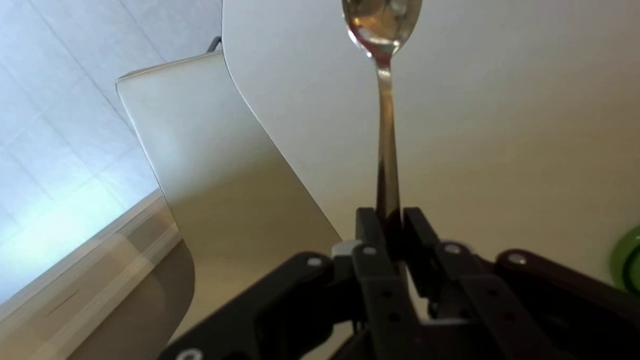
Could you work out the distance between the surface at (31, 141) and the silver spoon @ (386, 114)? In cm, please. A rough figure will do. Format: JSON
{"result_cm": 147}
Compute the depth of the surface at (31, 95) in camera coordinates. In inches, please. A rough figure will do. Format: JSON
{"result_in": 47}
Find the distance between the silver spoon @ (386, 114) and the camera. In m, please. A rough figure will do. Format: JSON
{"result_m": 0.17}
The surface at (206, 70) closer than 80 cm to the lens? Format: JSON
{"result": true}
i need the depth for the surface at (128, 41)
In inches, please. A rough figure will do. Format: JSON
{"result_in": 42}
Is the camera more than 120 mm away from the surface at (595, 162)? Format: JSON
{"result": true}
